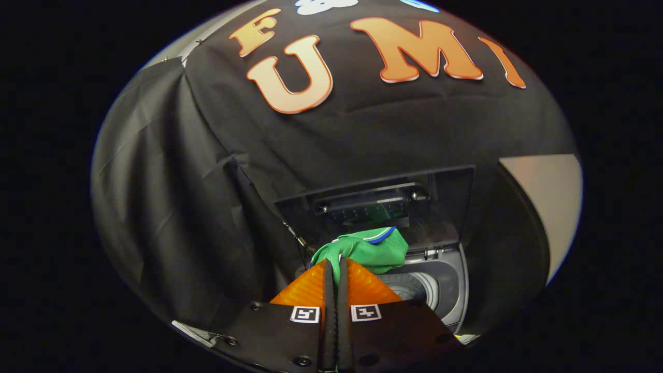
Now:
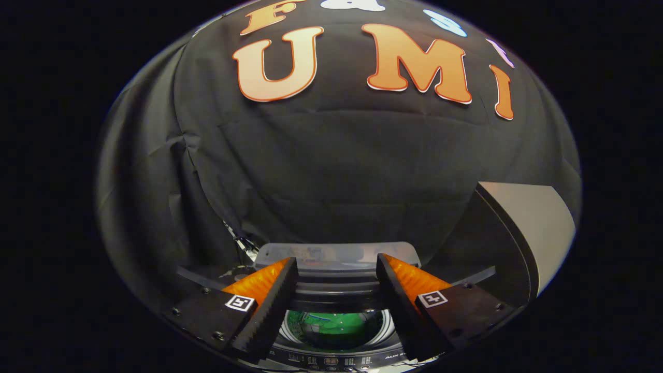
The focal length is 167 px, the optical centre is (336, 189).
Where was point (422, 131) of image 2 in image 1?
[446, 112]
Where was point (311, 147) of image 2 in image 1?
[352, 145]
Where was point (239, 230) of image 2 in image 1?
[299, 228]
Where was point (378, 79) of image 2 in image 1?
[390, 72]
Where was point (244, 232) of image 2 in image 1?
[303, 229]
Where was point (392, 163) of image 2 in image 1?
[428, 148]
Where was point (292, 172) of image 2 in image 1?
[340, 170]
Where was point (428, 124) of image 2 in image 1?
[449, 105]
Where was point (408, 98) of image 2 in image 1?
[424, 84]
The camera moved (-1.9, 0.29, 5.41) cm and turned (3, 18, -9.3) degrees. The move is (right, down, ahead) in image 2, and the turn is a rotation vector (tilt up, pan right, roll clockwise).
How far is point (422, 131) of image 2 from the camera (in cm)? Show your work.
In image 1: (446, 112)
Lens distortion: too large to triangulate
Depth ≈ 46.5 cm
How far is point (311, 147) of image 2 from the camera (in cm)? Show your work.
In image 1: (352, 145)
Lens distortion: too large to triangulate
Depth ≈ 54.1 cm
